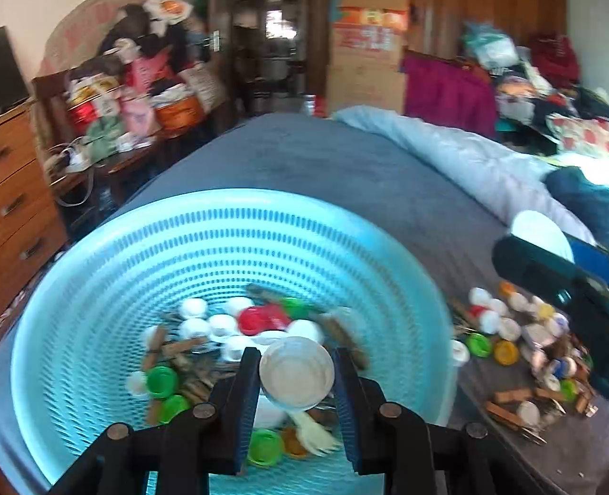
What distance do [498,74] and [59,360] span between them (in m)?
2.077

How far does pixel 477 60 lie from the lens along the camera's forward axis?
1241mm

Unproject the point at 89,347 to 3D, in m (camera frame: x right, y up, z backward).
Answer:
(-0.207, -0.090, -0.209)

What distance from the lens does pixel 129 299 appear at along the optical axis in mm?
277

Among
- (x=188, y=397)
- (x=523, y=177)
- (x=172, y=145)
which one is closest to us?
(x=188, y=397)

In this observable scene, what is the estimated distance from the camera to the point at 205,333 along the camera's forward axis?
271 millimetres

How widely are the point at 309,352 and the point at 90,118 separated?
4.707 feet

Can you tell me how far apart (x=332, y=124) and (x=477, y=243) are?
79.6 centimetres

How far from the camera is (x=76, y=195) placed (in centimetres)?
91.8

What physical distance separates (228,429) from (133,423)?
0.207 meters

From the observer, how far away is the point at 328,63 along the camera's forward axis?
1410 millimetres

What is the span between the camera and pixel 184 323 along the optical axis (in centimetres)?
28.1

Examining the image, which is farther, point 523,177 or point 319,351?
point 523,177

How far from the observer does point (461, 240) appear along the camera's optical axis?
0.501 m

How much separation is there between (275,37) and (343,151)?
4234 mm

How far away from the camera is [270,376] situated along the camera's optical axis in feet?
0.326

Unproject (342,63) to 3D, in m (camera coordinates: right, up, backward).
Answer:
(0.219, 1.029, -1.375)

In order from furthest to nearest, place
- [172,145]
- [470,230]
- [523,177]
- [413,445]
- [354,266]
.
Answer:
[172,145]
[523,177]
[470,230]
[354,266]
[413,445]

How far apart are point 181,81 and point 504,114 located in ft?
6.308

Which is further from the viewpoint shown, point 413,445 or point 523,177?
point 523,177

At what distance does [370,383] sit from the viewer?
87mm

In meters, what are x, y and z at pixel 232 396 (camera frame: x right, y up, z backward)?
(-0.023, -0.046, -0.080)

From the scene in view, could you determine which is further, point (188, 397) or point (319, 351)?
point (188, 397)
